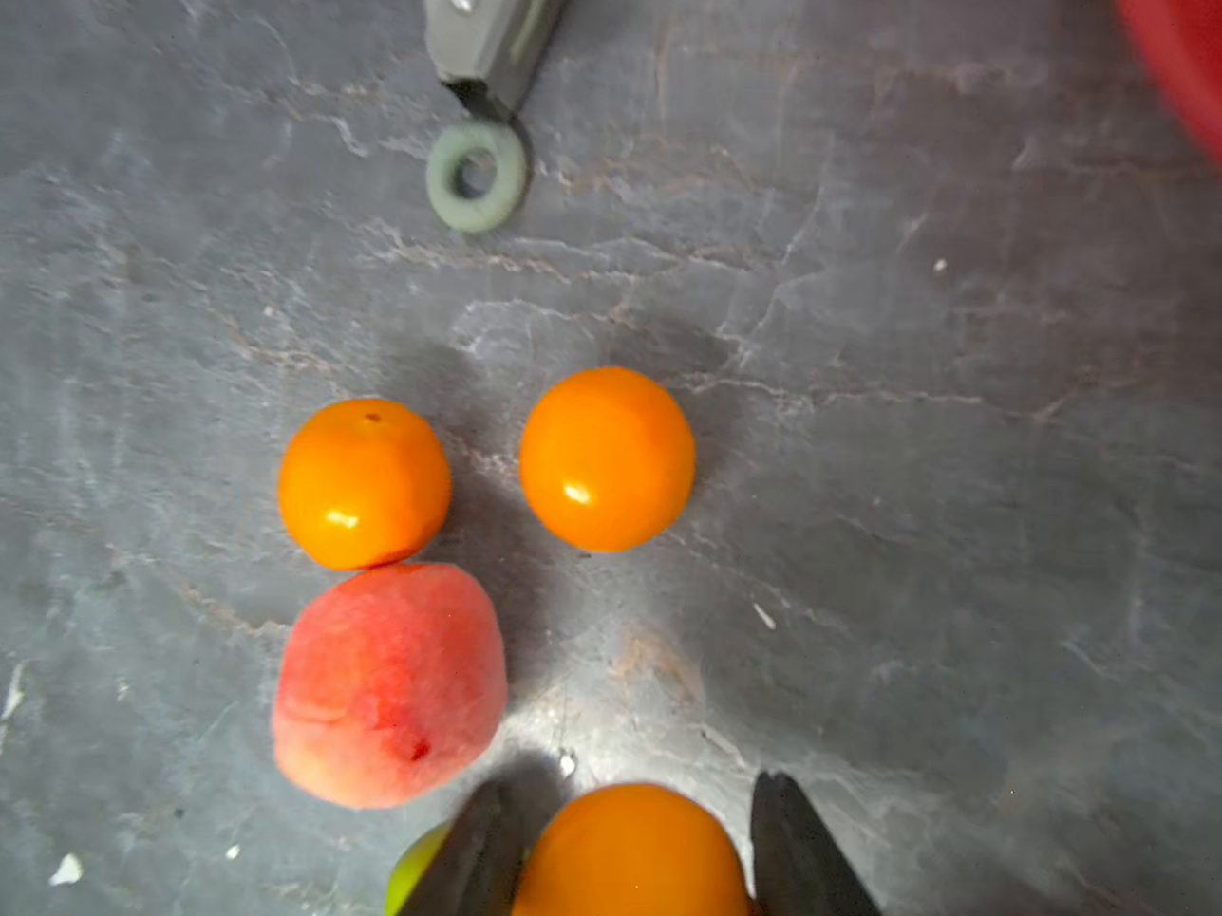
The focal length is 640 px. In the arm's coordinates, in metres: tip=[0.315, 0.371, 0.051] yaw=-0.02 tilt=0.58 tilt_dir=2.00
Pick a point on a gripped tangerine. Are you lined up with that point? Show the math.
Gripped tangerine: at (631, 906)
Going straight down, the gripper lands at: (626, 811)
Error right in the picture ≈ 0.006 m
Error up in the picture ≈ 0.000 m
Picture right, in the arm's axes = (cos(yaw), sin(yaw)) = (cos(-0.02), sin(-0.02)) = (1.000, -0.020)
Picture up, in the arm's axes = (-sin(yaw), cos(yaw)) = (0.020, 1.000)
Move = error right × picture right + error up × picture up = 0.006 × (1.000, -0.020) + 0.000 × (0.020, 1.000) = (0.006, 0.000) m
Target = tip + move = (0.315, 0.371) + (0.006, 0.000) = (0.321, 0.371) m
Length of the move = √(0.006² + 0.000²) = 0.006 m
Lined up (within 0.02 m)? 0.006 < 0.02, so yes
